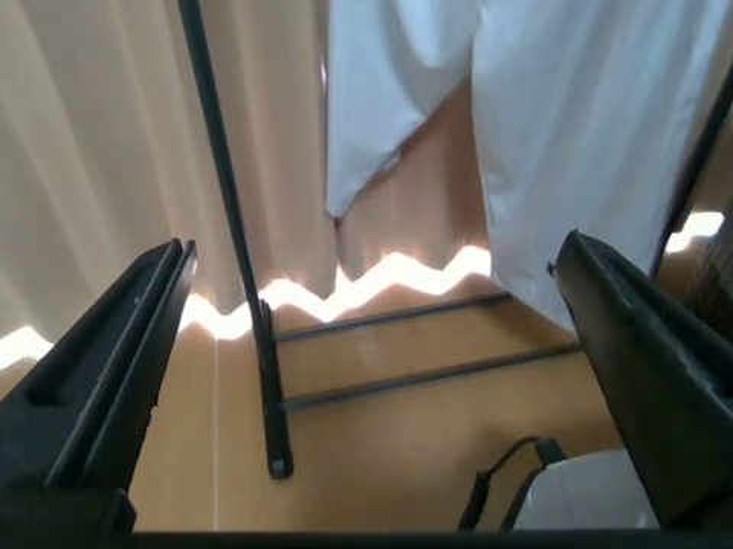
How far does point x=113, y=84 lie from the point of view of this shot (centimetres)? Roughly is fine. 69 cm
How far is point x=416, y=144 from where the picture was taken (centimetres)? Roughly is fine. 86 cm
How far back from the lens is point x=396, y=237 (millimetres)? 1011 mm
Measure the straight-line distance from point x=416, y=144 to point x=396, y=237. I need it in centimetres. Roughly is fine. 21 cm
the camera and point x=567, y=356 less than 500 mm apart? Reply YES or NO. NO
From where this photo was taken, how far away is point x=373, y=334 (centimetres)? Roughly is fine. 99 cm
